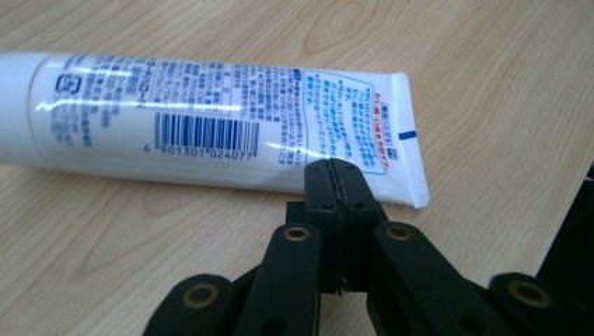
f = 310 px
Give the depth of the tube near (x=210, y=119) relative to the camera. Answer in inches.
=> 4.1
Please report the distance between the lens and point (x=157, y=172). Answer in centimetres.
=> 10.9
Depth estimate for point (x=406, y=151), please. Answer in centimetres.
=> 12.2
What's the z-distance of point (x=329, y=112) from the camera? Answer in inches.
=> 4.7
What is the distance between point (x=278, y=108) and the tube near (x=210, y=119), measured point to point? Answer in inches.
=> 1.0
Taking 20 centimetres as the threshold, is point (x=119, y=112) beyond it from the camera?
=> nope
